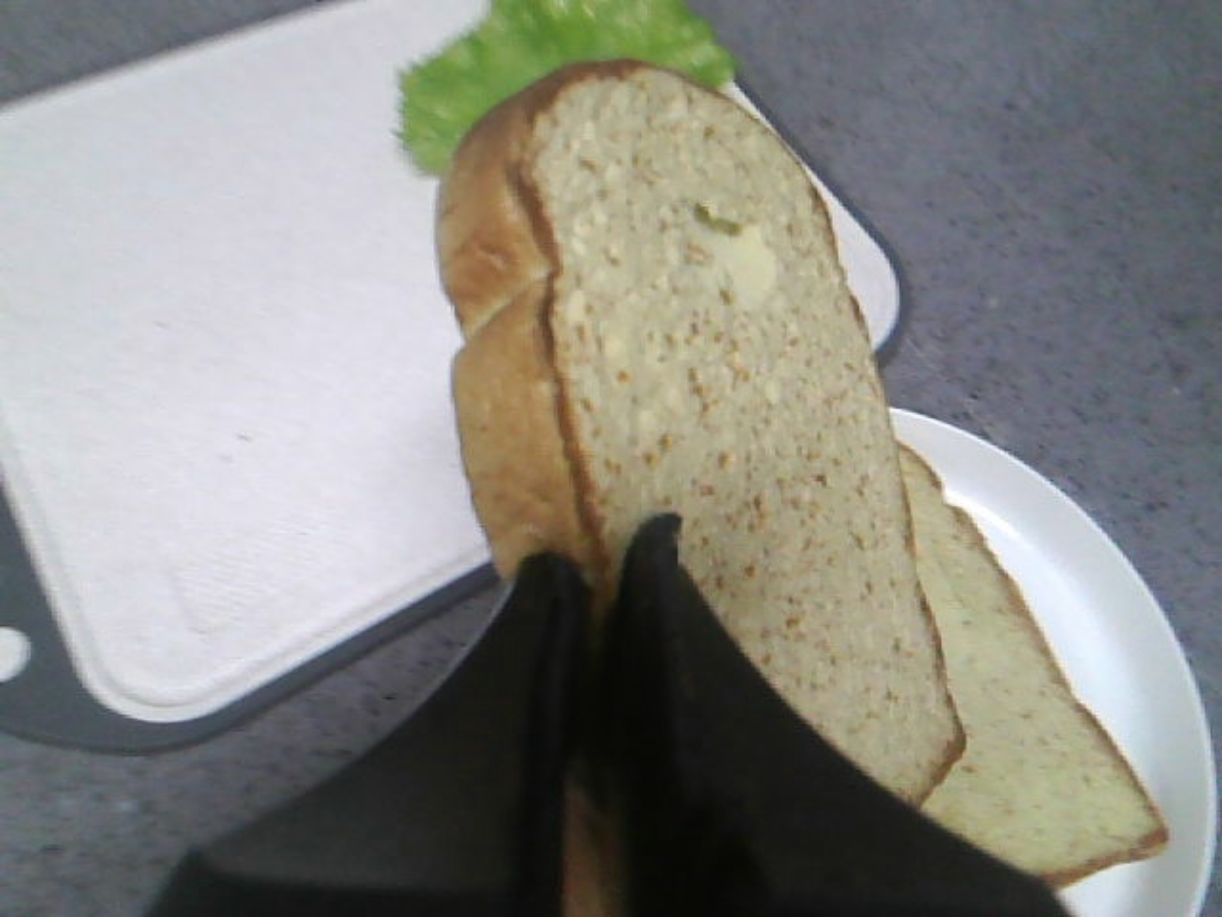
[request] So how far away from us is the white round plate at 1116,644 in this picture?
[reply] Approx. 28.5cm
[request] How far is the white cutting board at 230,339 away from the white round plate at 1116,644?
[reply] Approx. 29.8cm
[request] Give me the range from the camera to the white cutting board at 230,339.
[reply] Approx. 31.8cm
